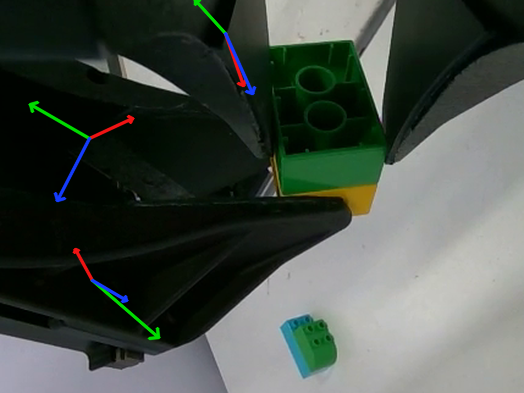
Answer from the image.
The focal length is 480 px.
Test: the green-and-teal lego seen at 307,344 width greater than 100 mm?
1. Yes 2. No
2.
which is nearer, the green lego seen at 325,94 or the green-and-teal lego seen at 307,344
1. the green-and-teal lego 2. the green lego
2.
